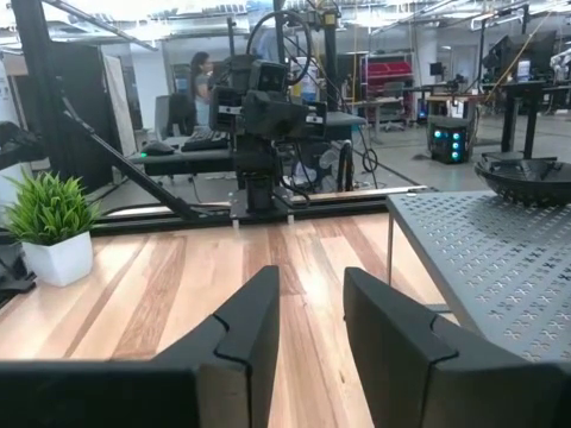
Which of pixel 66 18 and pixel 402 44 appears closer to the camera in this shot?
pixel 66 18

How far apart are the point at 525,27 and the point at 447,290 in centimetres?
537.4

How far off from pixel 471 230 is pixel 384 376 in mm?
263

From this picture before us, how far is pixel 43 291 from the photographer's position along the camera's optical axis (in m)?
0.53

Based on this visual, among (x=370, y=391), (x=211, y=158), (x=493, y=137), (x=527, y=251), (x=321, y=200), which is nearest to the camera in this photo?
(x=370, y=391)

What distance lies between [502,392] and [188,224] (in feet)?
2.49

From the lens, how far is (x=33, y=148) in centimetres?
68.6

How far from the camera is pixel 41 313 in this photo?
0.48 m

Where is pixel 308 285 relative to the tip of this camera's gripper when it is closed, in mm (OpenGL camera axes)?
(22, -76, -404)

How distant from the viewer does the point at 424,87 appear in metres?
4.61

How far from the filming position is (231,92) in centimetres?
55.4

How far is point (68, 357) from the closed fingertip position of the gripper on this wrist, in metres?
0.39

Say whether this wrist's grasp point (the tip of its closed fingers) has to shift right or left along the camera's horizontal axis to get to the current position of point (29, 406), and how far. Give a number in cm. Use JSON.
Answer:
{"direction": "left", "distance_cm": 3.2}

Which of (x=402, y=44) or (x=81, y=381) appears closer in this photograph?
(x=81, y=381)

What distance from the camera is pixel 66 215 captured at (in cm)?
52.4

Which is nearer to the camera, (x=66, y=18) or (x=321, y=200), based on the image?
(x=321, y=200)

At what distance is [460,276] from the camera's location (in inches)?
9.29

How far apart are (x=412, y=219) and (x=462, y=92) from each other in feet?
16.08

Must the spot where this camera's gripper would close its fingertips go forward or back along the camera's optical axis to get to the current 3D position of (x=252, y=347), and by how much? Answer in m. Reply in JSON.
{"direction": "back", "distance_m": 0.047}

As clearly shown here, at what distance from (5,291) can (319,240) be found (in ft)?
1.56

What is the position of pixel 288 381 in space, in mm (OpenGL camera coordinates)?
(3, -151, -347)

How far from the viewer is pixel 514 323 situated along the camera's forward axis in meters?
0.19

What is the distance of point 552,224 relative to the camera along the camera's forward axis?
30.6 cm

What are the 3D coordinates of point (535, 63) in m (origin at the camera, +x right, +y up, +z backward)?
(2.874, 1.728, -4.481)

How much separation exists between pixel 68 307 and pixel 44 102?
0.37 meters

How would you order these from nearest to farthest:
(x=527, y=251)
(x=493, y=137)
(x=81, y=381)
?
1. (x=81, y=381)
2. (x=527, y=251)
3. (x=493, y=137)

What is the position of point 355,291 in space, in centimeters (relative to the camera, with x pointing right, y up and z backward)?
(1.7, -1.9, -9.3)
